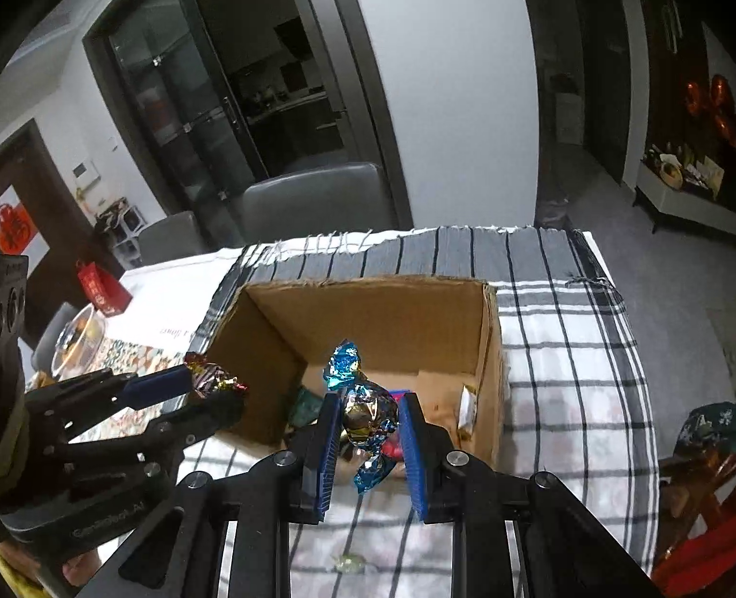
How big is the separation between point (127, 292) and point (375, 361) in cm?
83.6

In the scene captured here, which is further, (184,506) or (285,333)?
(285,333)

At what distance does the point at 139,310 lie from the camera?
0.65 meters

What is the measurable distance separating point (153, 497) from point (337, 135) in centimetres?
341.5

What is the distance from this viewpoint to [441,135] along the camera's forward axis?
1.05m

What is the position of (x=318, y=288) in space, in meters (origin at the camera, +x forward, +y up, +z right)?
(0.259, 0.009, -0.043)

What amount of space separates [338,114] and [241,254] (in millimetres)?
1071

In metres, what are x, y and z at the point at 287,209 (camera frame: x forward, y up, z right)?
(0.636, 0.204, -0.181)

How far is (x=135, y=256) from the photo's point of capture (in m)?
1.68

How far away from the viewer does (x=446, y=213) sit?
4.398ft

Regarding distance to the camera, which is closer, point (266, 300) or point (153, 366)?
point (266, 300)

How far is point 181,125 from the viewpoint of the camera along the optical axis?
1.26 m

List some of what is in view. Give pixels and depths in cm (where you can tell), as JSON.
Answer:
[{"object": "box", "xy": [379, 308], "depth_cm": 26.2}, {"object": "blue foil candy", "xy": [365, 414], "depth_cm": 10.9}, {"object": "glass bowl", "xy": [77, 336]}]

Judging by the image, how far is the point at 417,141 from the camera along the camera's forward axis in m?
1.10

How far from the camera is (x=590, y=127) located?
198.1 cm

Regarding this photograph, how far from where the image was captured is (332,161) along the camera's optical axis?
2.87 m

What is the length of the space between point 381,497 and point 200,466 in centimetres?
25.2

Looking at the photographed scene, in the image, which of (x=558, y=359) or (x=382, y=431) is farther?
(x=558, y=359)
